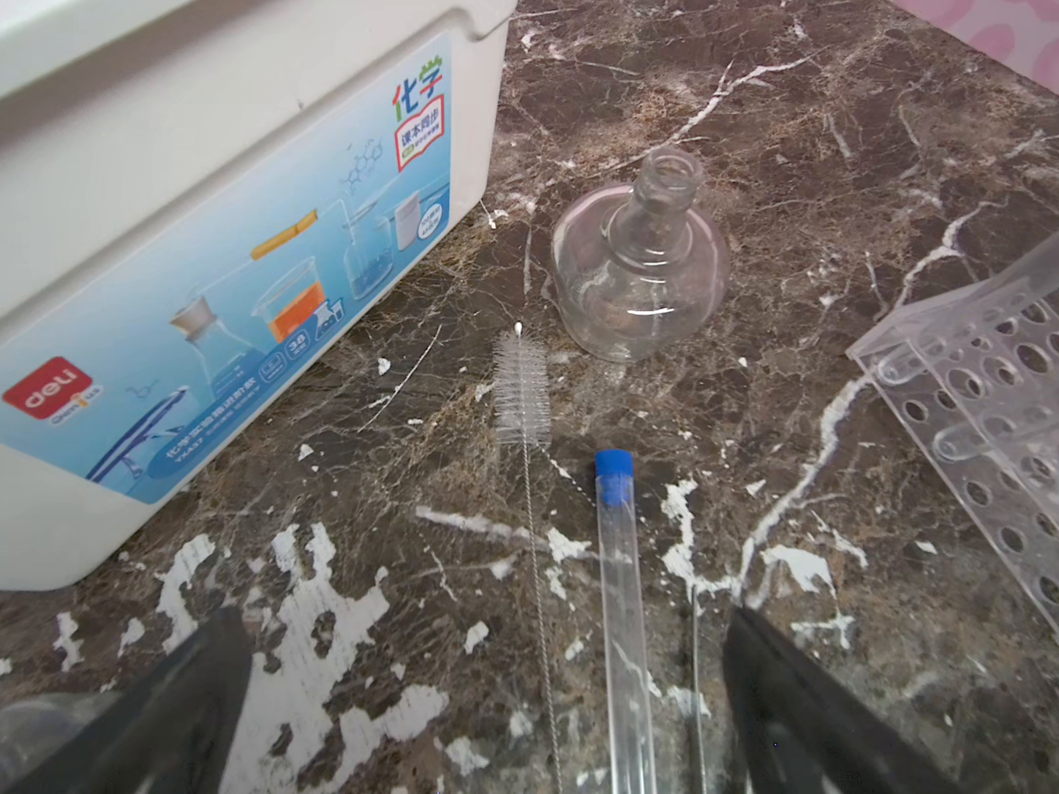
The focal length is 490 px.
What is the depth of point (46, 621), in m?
0.19
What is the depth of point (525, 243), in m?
0.28
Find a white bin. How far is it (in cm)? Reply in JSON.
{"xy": [112, 112], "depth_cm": 10.4}
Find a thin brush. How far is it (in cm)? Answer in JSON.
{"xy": [521, 360], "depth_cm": 23.7}
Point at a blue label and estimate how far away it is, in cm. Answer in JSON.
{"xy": [131, 381], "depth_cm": 15.0}
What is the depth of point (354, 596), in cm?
19.6
